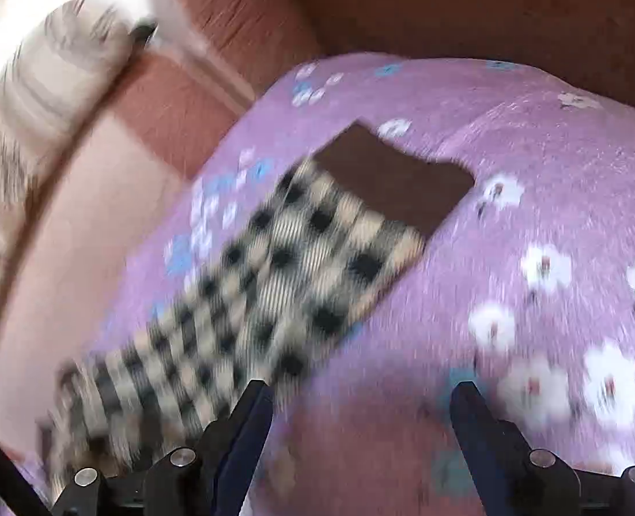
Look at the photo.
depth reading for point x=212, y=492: 6.3 centimetres
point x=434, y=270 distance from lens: 14.2 centimetres
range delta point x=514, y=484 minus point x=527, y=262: -6.2 centimetres
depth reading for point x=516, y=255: 12.2 centimetres
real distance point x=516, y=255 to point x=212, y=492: 12.8 centimetres
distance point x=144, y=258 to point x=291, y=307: 27.9 centimetres
